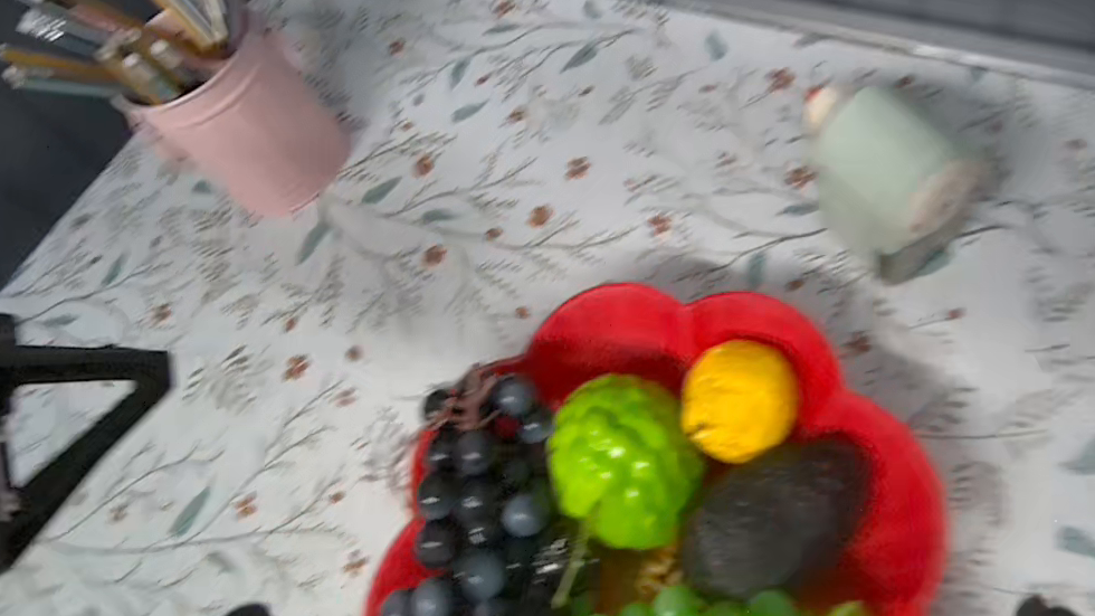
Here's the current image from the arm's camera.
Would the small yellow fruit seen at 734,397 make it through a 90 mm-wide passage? yes
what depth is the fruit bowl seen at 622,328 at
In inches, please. 16 in
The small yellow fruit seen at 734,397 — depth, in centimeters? 34 cm
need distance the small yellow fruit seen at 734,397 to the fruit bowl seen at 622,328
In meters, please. 0.08 m
